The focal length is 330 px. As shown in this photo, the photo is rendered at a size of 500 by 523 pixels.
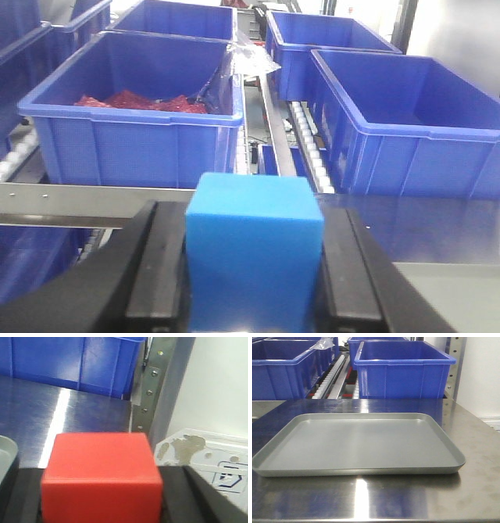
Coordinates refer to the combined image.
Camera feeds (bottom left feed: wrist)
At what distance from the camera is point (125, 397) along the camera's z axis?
0.659 meters

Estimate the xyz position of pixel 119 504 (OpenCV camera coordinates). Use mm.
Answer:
(-1, 20, 91)

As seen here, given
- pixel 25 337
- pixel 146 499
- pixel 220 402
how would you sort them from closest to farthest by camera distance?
pixel 146 499, pixel 25 337, pixel 220 402

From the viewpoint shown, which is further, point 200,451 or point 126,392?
point 200,451

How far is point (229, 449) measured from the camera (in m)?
0.924

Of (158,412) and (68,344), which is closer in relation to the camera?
(68,344)

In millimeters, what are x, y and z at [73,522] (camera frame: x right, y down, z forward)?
(-14, 25, 92)

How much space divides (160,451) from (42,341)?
0.471m

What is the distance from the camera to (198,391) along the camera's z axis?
84.7cm

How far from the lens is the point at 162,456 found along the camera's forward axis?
3.044 ft

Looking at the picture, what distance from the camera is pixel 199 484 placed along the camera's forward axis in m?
0.098

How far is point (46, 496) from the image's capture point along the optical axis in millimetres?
88

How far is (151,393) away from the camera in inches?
29.55

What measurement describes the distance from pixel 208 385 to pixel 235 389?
6.4 centimetres

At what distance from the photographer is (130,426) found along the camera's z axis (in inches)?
22.24

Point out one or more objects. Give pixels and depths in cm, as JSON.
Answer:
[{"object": "red block", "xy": [101, 507], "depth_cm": 9.1}]

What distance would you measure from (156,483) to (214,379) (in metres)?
0.779

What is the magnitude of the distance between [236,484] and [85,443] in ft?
3.092
